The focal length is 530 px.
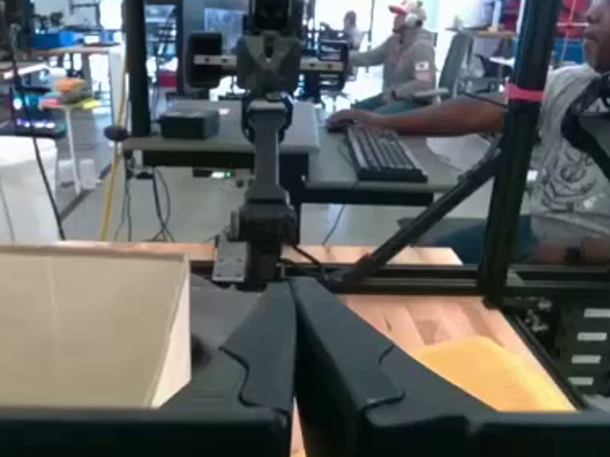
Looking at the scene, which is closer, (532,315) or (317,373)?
(317,373)

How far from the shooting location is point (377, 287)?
2.875 feet

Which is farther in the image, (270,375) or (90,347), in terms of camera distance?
(90,347)

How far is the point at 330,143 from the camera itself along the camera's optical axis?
150.4 cm

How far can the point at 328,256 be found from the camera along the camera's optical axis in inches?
38.47

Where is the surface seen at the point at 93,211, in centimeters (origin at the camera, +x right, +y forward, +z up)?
(-138.5, 329.8, 11.0)

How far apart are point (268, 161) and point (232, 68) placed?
224mm

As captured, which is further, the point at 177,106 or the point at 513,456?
the point at 177,106

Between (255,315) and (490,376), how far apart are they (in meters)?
0.640

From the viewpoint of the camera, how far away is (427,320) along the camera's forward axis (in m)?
0.816

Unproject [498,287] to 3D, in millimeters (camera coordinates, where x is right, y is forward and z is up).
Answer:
(306, 879, -94)

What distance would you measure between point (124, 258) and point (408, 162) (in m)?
0.943

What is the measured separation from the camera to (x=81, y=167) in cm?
347.8

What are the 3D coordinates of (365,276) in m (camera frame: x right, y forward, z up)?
(0.097, 0.887, -0.079)

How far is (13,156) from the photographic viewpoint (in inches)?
99.91

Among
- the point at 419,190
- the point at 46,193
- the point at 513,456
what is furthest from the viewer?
the point at 46,193

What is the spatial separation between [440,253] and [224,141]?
553mm

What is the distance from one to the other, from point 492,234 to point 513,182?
0.297ft

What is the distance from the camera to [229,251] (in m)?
0.896

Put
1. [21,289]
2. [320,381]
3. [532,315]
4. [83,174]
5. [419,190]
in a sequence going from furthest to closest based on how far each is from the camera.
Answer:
1. [83,174]
2. [419,190]
3. [532,315]
4. [21,289]
5. [320,381]

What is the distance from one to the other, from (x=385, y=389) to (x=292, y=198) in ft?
3.890

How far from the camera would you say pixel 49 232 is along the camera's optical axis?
2.768 meters

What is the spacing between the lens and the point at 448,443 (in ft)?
0.152
